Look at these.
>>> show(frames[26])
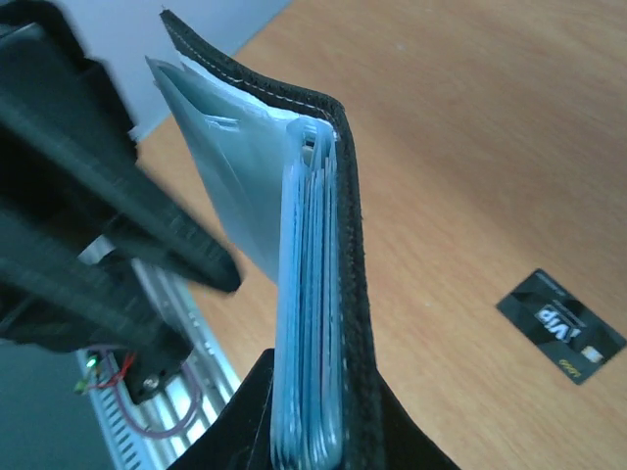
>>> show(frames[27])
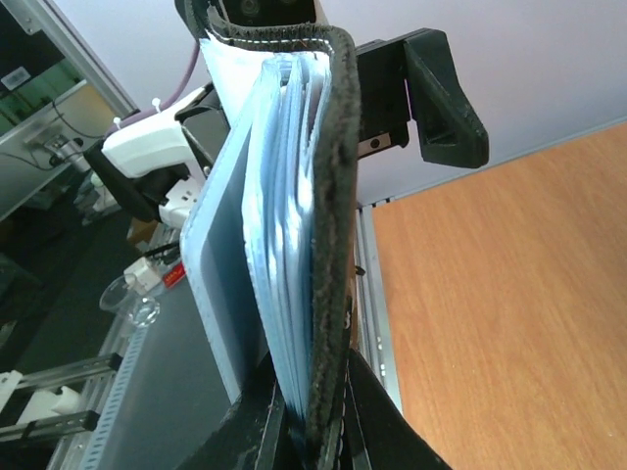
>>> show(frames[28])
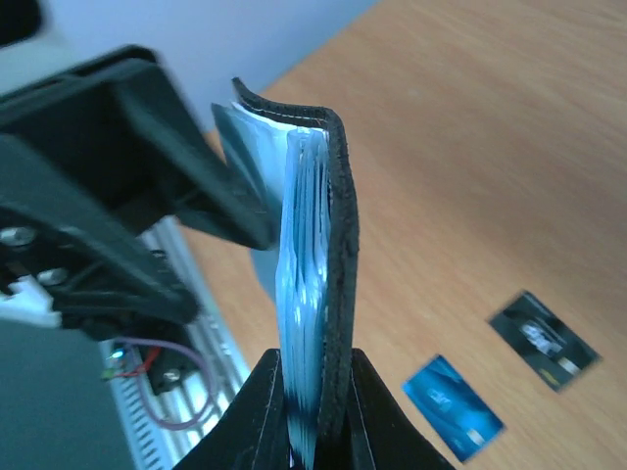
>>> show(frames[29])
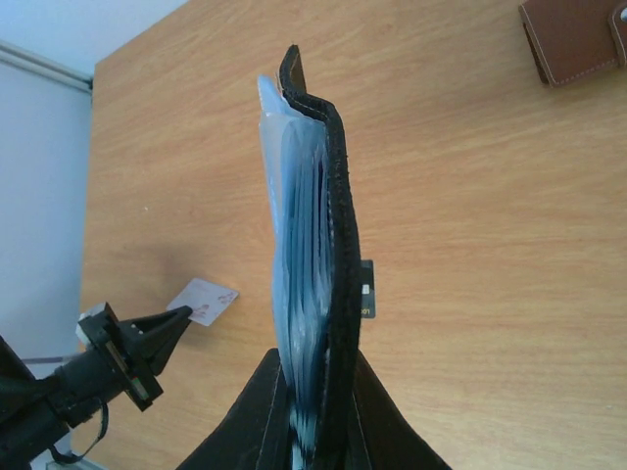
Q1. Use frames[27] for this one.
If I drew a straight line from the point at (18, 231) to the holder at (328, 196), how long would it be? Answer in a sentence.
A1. From the point at (18, 231) to the holder at (328, 196) it is 4.721 m.

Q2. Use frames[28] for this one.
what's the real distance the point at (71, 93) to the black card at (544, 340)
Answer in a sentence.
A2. Between the point at (71, 93) and the black card at (544, 340), the distance is 0.417 m.

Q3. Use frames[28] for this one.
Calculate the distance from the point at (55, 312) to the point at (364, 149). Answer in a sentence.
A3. In the real scene, the point at (55, 312) and the point at (364, 149) are separated by 0.409 m, point to point.

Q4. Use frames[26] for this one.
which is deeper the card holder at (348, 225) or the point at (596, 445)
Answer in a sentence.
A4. Between the card holder at (348, 225) and the point at (596, 445), the greater distance from the camera belongs to the point at (596, 445).

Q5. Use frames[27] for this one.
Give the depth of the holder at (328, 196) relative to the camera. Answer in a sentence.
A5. Looking through the camera, the holder at (328, 196) is about 0.060 m away.

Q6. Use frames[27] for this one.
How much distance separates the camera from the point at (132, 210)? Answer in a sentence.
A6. The depth of the point at (132, 210) is 0.519 m.

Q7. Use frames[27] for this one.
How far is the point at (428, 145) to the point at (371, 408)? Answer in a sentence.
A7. The point at (428, 145) and the point at (371, 408) sit about 0.167 m from each other.

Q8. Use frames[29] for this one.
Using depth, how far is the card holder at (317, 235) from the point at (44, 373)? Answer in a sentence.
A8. The point at (44, 373) lies at a distance from the card holder at (317, 235) of about 0.827 m.

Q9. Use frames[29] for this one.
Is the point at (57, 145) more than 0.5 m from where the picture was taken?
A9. yes

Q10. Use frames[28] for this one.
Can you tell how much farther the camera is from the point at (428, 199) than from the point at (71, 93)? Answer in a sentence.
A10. The extra depth of the point at (428, 199) over the point at (71, 93) is 0.339 m.

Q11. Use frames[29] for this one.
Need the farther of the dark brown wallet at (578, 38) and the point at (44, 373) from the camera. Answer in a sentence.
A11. Ranking the dark brown wallet at (578, 38) and the point at (44, 373) by depth, the farther comes out as the point at (44, 373).

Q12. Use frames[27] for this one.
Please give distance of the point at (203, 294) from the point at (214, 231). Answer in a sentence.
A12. The Euclidean distance from the point at (203, 294) to the point at (214, 231) measures 0.011 m.

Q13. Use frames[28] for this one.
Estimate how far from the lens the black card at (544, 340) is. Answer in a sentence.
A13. Measured from the camera, the black card at (544, 340) is 0.368 m away.

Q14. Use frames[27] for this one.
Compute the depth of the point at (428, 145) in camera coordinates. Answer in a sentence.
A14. The point at (428, 145) has a depth from the camera of 0.203 m.

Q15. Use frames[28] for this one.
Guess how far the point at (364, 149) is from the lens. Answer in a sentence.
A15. The depth of the point at (364, 149) is 0.530 m.

